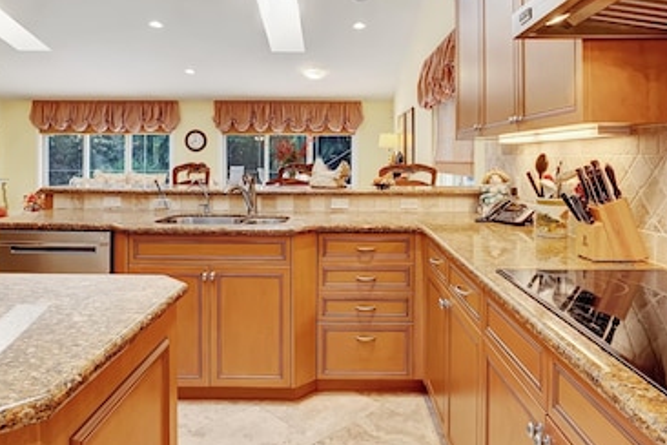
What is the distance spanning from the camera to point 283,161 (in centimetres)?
960

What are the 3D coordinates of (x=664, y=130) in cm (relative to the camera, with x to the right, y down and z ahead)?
(103, -29, 165)

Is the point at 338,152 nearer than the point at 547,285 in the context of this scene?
No

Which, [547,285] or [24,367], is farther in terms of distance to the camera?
[547,285]

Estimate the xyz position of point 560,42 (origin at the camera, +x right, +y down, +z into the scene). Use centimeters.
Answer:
(71, -56, 164)

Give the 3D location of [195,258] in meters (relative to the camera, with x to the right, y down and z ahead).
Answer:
(-0.66, 0.16, 2.66)

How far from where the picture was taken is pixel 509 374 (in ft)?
4.63

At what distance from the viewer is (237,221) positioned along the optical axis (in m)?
3.17

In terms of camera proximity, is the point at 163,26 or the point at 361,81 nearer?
the point at 163,26

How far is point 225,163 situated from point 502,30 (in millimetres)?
7925

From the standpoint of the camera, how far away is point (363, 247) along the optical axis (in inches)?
107

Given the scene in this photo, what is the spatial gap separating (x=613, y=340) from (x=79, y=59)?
25.9ft

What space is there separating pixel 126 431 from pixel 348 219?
2.00 meters

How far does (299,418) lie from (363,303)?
1.96ft

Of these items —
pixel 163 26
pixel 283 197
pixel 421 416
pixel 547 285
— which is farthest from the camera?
pixel 163 26

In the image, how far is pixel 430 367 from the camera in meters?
2.58

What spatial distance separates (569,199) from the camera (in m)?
1.90

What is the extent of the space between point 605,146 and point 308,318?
1564mm

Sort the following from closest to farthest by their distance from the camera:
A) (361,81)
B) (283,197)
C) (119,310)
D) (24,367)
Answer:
(24,367) < (119,310) < (283,197) < (361,81)

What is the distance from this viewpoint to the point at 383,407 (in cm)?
271

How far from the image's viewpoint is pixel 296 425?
255 cm

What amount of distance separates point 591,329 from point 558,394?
0.15 metres

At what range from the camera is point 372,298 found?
276 centimetres
